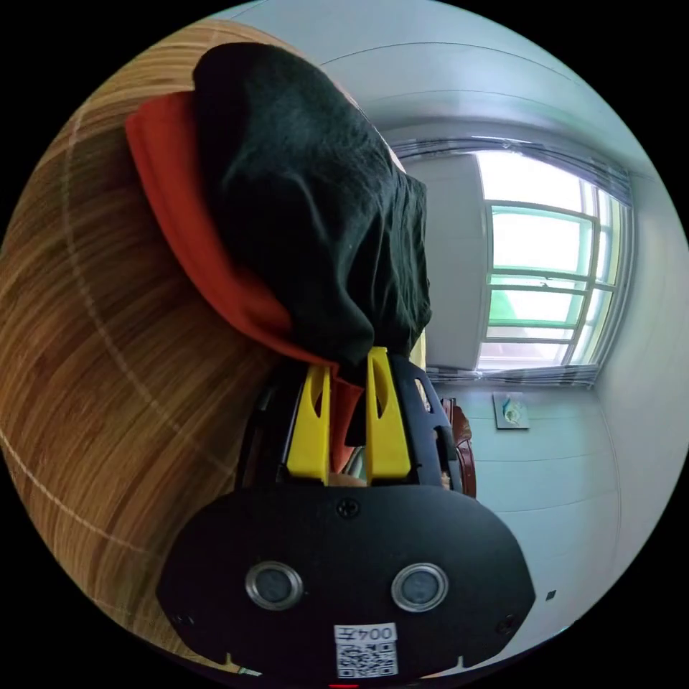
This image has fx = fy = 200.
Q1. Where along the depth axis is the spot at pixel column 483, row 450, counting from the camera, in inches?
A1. Approximately 67.2 inches

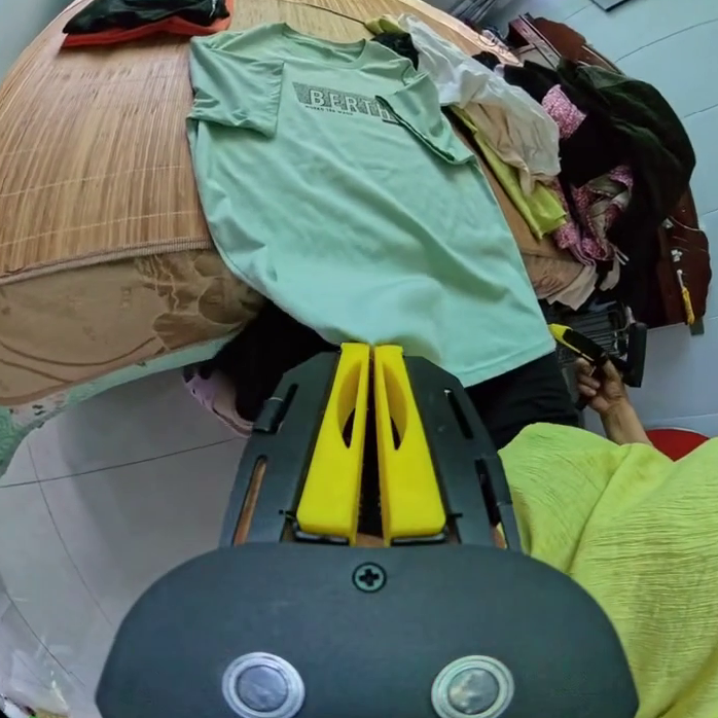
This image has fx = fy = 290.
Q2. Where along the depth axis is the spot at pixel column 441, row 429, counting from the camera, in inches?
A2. Approximately 3.3 inches

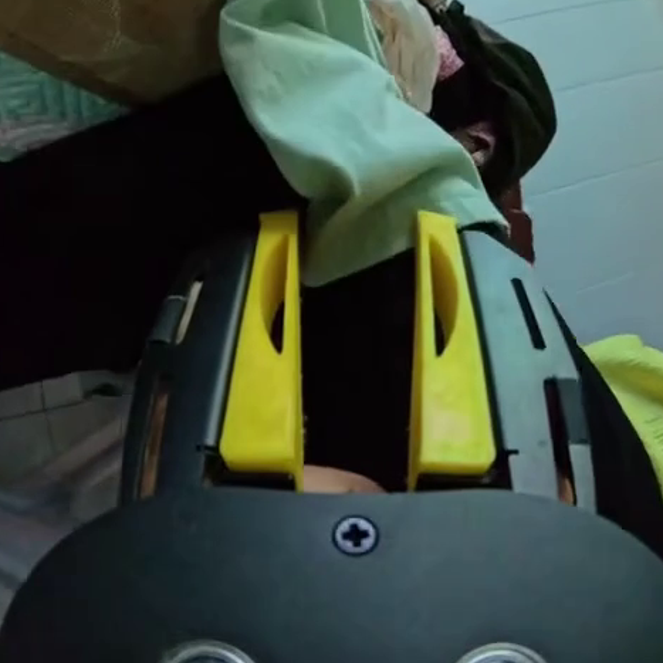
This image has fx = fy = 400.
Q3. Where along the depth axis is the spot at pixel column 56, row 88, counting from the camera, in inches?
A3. Approximately 6.3 inches

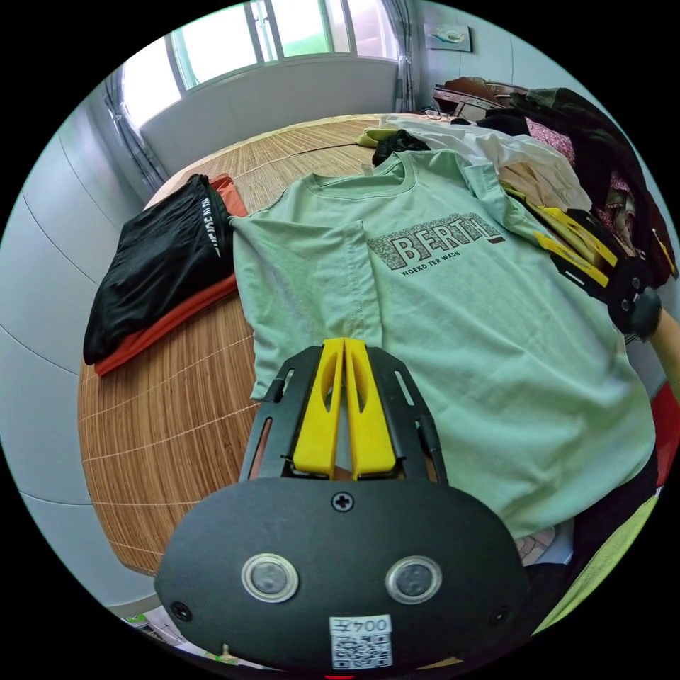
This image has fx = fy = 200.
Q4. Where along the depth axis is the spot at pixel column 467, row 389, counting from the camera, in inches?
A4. Approximately 5.0 inches

